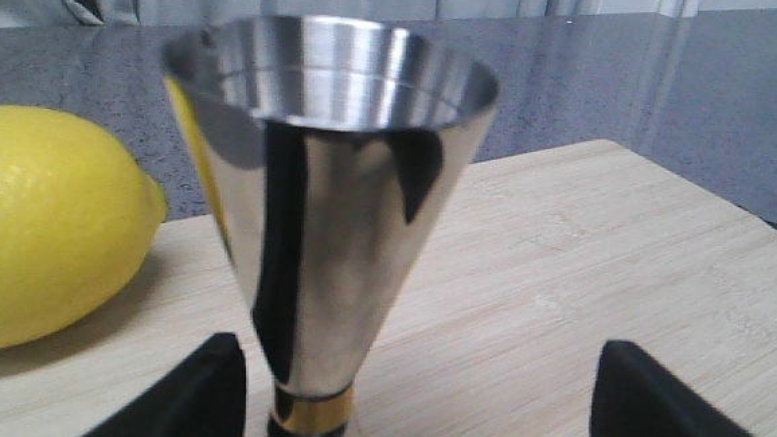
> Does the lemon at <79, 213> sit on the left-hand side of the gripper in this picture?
yes
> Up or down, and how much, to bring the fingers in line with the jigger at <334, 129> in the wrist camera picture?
5.3 cm up
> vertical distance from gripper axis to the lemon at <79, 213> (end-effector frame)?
0.5 cm up
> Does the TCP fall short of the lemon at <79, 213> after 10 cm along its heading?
no
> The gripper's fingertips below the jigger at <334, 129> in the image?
yes
